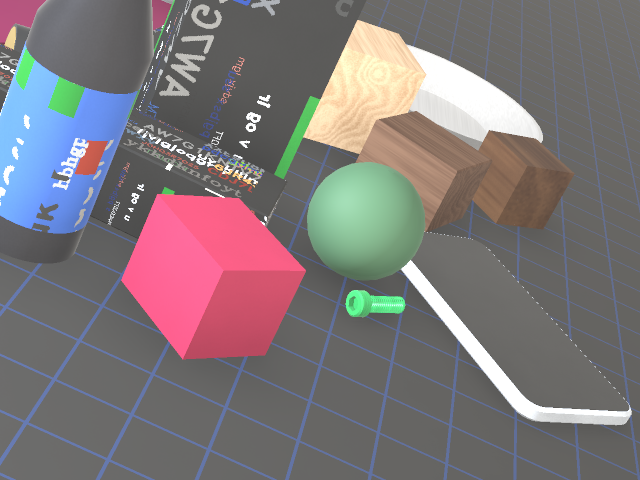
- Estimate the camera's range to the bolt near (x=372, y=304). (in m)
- ~0.634 meters
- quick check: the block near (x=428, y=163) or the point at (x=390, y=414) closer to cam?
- the point at (x=390, y=414)
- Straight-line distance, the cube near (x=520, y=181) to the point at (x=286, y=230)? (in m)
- ~0.179 meters
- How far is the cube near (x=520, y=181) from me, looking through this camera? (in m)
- ~0.799 meters
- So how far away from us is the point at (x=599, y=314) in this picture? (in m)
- ~0.758 meters
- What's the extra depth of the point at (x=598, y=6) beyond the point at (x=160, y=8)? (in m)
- ~0.626 meters
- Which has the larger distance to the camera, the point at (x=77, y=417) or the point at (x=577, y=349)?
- the point at (x=577, y=349)
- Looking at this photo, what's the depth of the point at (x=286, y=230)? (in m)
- ~0.683 meters
